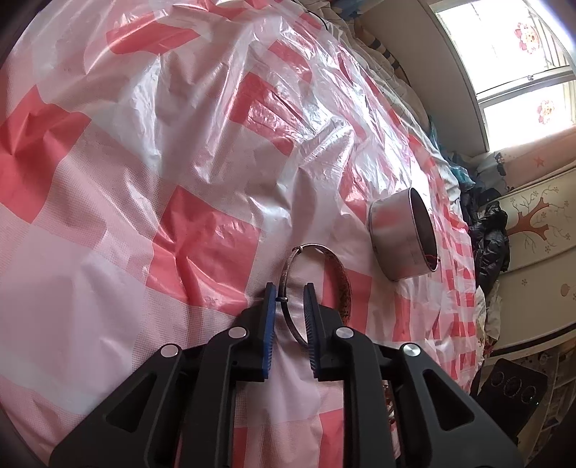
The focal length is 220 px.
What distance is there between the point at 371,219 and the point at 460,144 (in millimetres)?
1399

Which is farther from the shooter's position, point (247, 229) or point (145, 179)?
point (247, 229)

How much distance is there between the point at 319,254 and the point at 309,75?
0.190 m

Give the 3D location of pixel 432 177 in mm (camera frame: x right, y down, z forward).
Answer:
(491, -190, 608)

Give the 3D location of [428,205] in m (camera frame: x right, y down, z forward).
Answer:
(0.340, -0.070, 0.451)

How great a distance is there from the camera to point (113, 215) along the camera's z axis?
0.068 m

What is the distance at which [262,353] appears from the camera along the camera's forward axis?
7.1 cm

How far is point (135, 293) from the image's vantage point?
65mm

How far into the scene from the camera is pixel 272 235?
0.422 feet

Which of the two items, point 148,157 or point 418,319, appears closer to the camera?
point 148,157

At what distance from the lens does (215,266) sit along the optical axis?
0.328ft

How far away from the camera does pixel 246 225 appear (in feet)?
0.391

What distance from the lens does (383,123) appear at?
401 millimetres

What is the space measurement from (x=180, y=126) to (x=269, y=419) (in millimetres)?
149

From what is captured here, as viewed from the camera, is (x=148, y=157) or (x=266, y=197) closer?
(x=148, y=157)

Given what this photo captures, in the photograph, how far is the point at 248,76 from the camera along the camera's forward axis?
13.1 centimetres

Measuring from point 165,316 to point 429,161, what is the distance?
30.13 inches

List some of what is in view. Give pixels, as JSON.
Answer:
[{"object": "silver engraved bangle", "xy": [324, 281]}]
